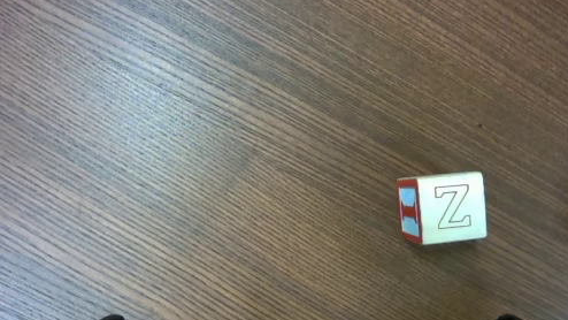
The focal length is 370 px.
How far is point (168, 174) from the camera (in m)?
0.182
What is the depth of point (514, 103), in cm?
19.7
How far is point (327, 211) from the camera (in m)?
0.190
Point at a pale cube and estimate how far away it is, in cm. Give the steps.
Pixel: (442, 198)
Opposite edges: (400, 212), (484, 204)
Span in pixels = √((484 - 400)² + (212 - 204)²) = 84 px
Physical span ≈ 3.7 cm
Distance = focal length · physical span / span in pixels = 370 · 3.7 / 84 = 16.3 cm
